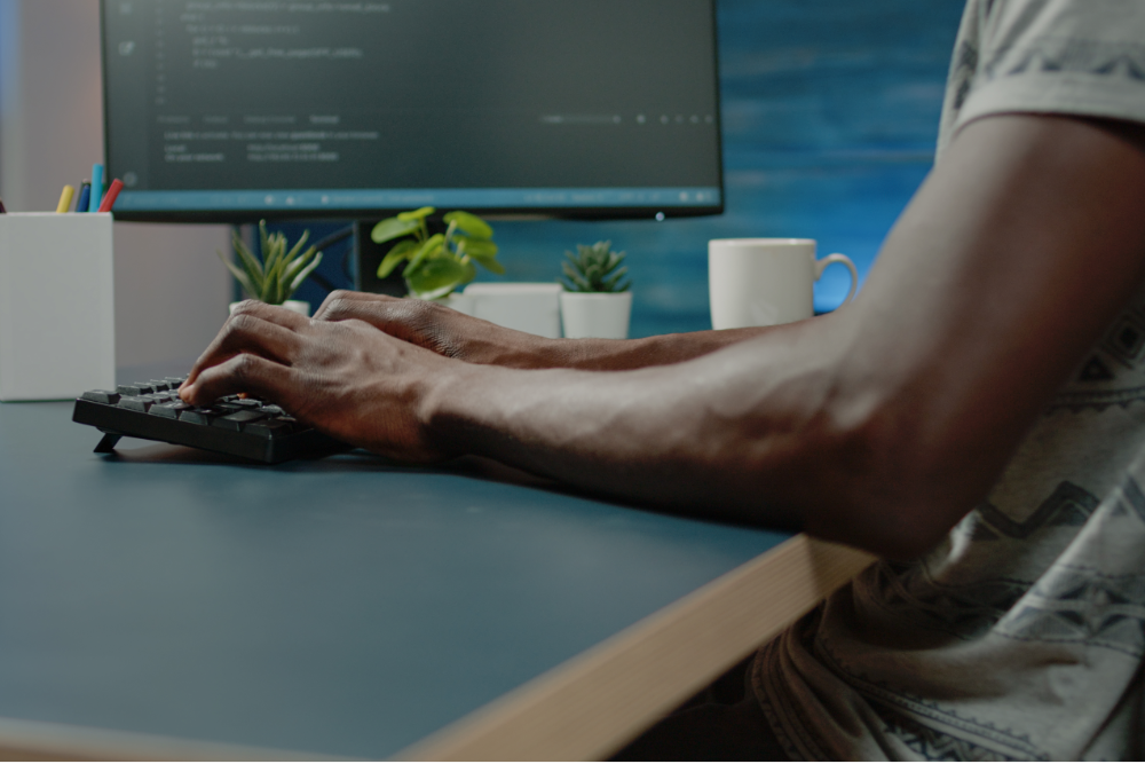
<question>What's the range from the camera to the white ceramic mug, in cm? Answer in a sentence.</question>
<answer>The depth is 103 centimetres.</answer>
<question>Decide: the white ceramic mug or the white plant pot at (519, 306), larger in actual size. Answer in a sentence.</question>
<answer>It's the white ceramic mug.</answer>
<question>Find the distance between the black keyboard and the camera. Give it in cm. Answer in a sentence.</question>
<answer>It's about 64 centimetres away.</answer>
